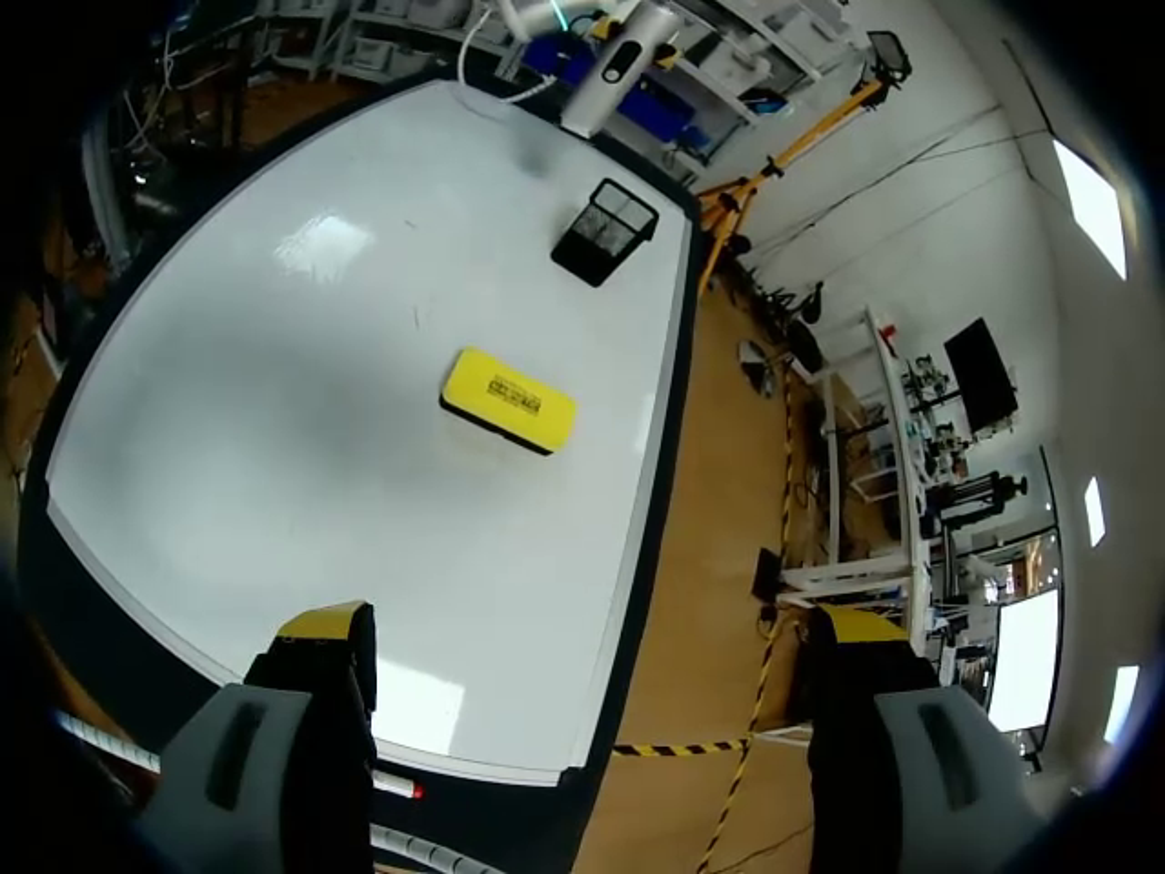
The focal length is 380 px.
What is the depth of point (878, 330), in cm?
174.1
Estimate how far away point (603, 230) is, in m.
0.363
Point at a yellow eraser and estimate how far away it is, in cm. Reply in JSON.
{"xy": [486, 392], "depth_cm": 29.3}
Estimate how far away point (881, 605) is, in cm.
165.8
